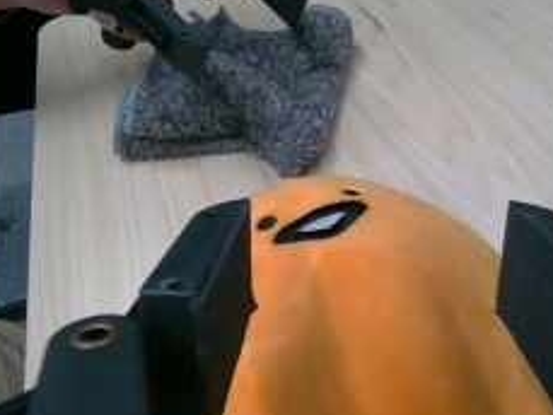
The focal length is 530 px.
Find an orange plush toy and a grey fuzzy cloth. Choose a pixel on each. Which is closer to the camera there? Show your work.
Orange plush toy: pixel (387, 399), depth ≈ 10.6 cm
Grey fuzzy cloth: pixel (257, 109), depth ≈ 30.2 cm
Depths: 10.6 < 30.2
Closer to the camera: orange plush toy
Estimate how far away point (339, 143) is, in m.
0.32
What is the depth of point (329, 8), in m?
0.36
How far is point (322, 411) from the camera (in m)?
0.11
